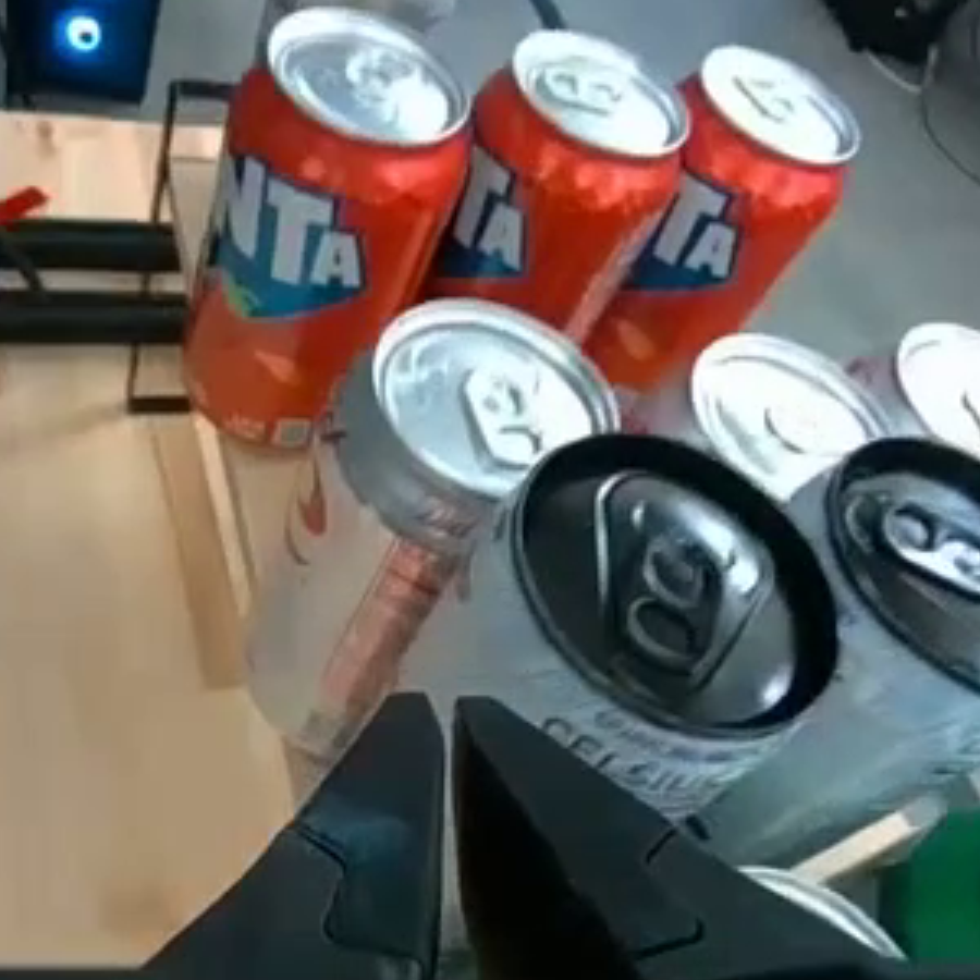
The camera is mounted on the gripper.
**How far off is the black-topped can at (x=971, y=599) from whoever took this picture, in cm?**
approx. 17.2 centimeters

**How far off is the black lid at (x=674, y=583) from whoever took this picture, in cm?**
approx. 15.7 centimeters

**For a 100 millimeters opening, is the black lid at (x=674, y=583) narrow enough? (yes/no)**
yes

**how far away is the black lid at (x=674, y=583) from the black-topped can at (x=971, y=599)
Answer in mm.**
approx. 56 millimeters

